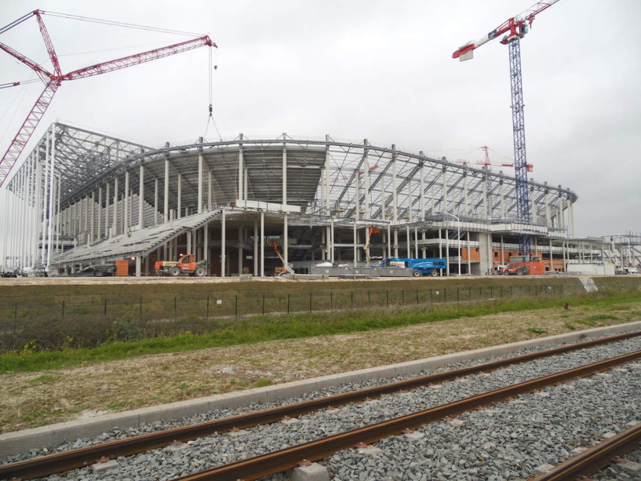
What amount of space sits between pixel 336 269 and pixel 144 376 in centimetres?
3915

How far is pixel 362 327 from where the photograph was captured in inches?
717

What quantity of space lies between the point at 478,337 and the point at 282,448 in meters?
11.3

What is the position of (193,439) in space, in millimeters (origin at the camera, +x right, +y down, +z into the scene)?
(-1921, 3012, 6289)

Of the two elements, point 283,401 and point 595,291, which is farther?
point 595,291

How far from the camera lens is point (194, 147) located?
63594 millimetres

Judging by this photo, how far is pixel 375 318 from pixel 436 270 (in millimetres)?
50646

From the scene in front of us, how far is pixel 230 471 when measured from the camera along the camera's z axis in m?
4.88

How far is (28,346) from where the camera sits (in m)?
13.4

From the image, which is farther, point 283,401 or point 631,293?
point 631,293

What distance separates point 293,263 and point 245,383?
65.2m

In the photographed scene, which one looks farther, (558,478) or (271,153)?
(271,153)

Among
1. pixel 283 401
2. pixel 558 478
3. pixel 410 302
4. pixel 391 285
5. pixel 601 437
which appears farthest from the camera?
pixel 391 285

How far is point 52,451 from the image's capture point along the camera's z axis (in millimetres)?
6000

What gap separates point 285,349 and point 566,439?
29.2 feet

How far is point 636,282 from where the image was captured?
150 ft

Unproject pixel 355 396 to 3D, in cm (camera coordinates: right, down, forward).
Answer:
(68, 303, 808)

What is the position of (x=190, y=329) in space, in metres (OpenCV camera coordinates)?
(-5.29, 3.63, 16.89)

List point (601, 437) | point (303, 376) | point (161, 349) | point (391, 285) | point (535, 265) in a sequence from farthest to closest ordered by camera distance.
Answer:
point (535, 265) > point (391, 285) > point (161, 349) > point (303, 376) > point (601, 437)

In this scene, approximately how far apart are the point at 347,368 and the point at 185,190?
7360cm

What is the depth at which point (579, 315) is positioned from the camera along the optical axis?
2133 centimetres

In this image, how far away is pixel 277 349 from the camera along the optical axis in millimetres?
13383

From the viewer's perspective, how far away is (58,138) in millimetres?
71312
